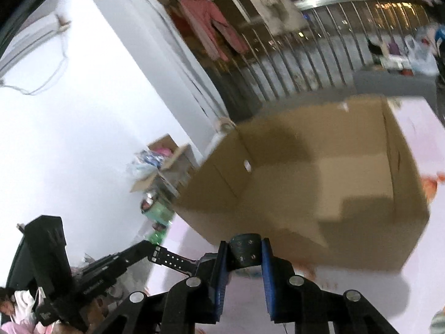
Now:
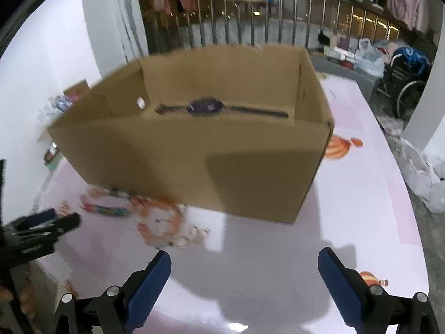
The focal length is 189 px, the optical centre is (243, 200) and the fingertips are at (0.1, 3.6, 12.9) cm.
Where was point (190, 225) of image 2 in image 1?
[321, 280]
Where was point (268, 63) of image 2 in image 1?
[355, 117]
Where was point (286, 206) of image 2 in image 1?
[395, 260]
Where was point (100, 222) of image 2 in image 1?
[237, 282]
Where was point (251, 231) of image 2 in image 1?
[367, 281]
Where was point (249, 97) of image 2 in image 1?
[345, 151]
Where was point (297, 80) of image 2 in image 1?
[384, 130]
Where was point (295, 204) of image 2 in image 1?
[401, 258]
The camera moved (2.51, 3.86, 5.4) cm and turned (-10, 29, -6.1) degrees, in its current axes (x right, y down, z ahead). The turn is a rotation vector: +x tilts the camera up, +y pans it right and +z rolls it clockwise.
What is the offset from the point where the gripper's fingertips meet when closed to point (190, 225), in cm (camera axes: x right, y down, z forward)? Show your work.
In image 1: (321, 280)
Lens distortion: too large to triangulate
Depth ≈ 17.9 cm
Right of the camera ≈ -5.2 cm
Down from the camera ≈ 2.4 cm
Offset = (right, down, depth) - fingertips = (-5.2, 2.4, 17.9) - (0.1, 3.6, 12.9) = (-5.3, -1.2, 5.0) cm
Would closing now pinch that exact spot? no
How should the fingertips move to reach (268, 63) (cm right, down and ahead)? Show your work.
In image 1: (355, 117)
Lens distortion: too large to triangulate
Depth ≈ 23.0 cm
Right of the camera ≈ 3.7 cm
Down from the camera ≈ -20.9 cm
Offset = (right, down, depth) - fingertips = (3.7, -20.9, 23.0) - (0.1, 3.6, 12.9) = (3.6, -24.5, 10.1) cm
Would closing now pinch that exact spot? no
